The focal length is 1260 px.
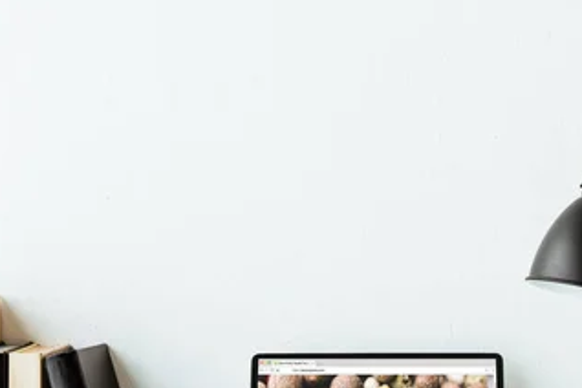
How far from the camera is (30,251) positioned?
69.6 inches

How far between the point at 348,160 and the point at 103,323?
41 cm

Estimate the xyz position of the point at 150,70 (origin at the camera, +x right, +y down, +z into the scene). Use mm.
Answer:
(-191, -169, 1751)

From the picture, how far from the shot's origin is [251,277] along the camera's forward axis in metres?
1.74

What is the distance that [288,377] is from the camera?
166 centimetres

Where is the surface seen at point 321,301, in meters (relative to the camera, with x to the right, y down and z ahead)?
(0.04, 0.15, 1.73)

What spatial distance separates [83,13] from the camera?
1759mm

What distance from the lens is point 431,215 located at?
1718 mm

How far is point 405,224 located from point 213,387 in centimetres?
35

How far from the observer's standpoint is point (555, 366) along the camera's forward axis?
1.70m

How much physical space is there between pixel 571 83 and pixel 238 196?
483 mm

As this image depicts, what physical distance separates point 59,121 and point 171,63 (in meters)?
0.17

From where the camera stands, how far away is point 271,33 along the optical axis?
1.74m

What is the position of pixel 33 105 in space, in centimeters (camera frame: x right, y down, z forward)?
(-35, -12, 177)

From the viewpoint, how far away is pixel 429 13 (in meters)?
1.72

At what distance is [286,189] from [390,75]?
212 millimetres

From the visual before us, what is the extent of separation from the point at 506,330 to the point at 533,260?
165 millimetres

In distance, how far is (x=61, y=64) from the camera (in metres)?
1.76
